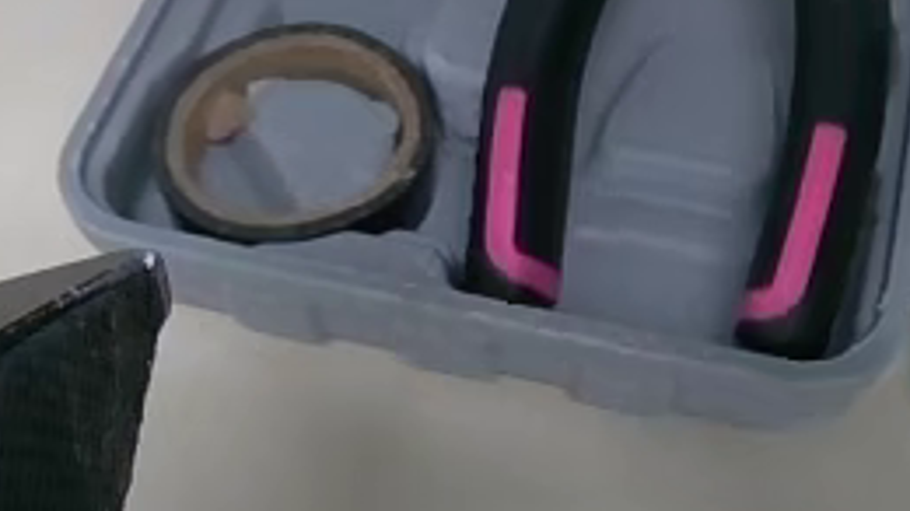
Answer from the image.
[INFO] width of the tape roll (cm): 4.2
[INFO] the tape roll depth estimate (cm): 21.5
